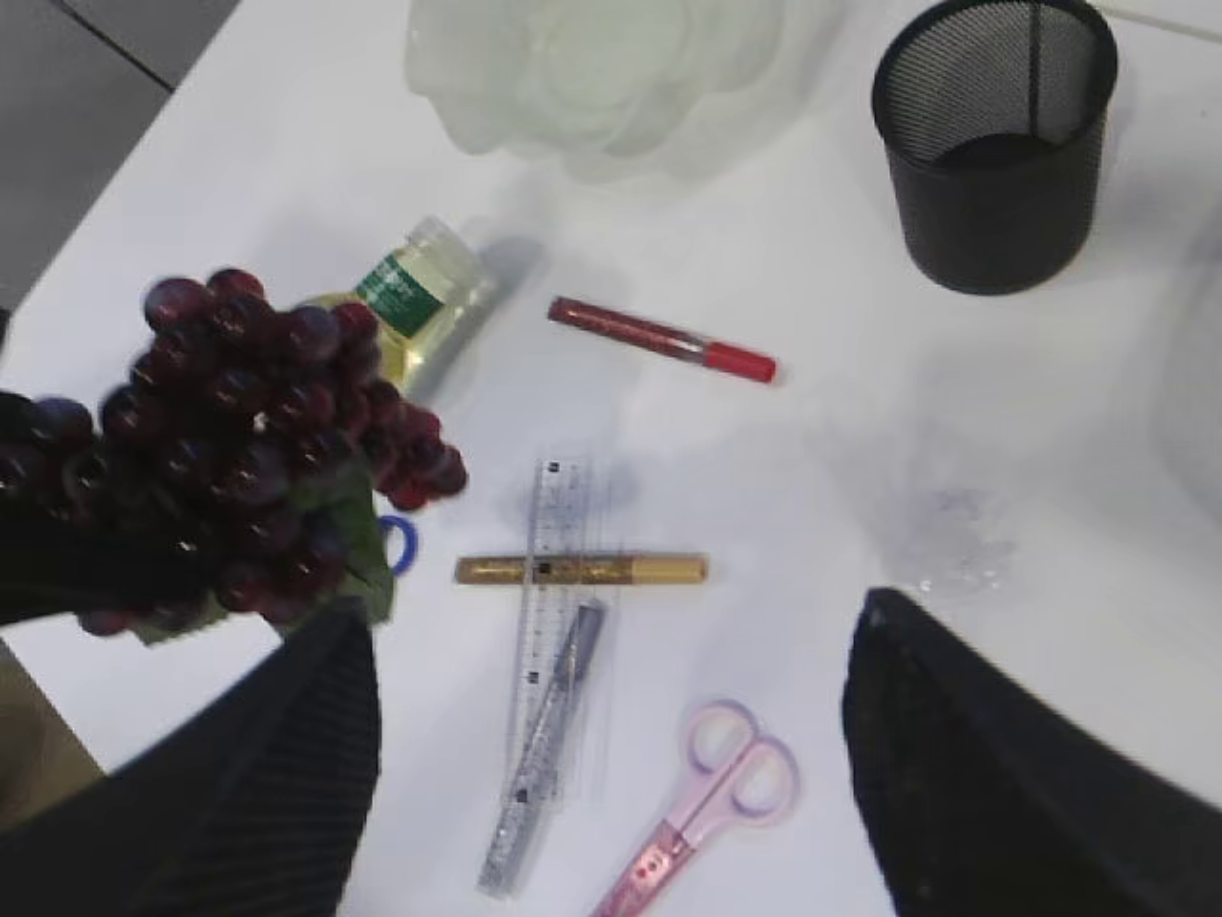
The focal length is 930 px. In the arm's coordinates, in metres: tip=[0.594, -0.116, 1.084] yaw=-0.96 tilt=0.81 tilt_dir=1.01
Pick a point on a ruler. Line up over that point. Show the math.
Ruler: at (562, 478)
Spot straight below the gripper: (870, 681)
Offset right in the picture ≈ -0.143 m
Offset up in the picture ≈ 0.103 m
Picture right, in the arm's axes = (cos(yaw), sin(yaw)) = (cos(-0.96), sin(-0.96)) = (0.574, -0.819)
Picture up, in the arm's axes = (-sin(yaw), cos(yaw)) = (0.819, 0.574)
Move = offset right × picture right + offset up × picture up = -0.143 × (0.574, -0.819) + 0.103 × (0.819, 0.574) = (0.002, 0.176) m
Goal = tip + move = (0.594, -0.116) + (0.002, 0.176) = (0.596, 0.060) m
Distance to move = √(0.002² + 0.176²) = 0.176 m
Lined up before moving (within 0.02 m)? 0.176 ≥ 0.02, so no
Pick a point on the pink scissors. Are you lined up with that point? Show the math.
Pink scissors: at (711, 803)
Spot straight below the gripper: (870, 681)
Offset right in the picture ≈ -0.069 m
Offset up in the picture ≈ -0.047 m
Picture right, in the arm's axes = (cos(yaw), sin(yaw)) = (cos(-0.96), sin(-0.96)) = (0.574, -0.819)
Picture up, in the arm's axes = (-sin(yaw), cos(yaw)) = (0.819, 0.574)
Move = offset right × picture right + offset up × picture up = -0.069 × (0.574, -0.819) + (-0.047) × (0.819, 0.574) = (-0.078, 0.030) m
Goal = tip + move = (0.594, -0.116) + (-0.078, 0.030) = (0.516, -0.086) m
Distance to move = √((-0.078)² + 0.030²) = 0.084 m
Lined up (within 0.02 m)? 0.084 ≥ 0.02, so no
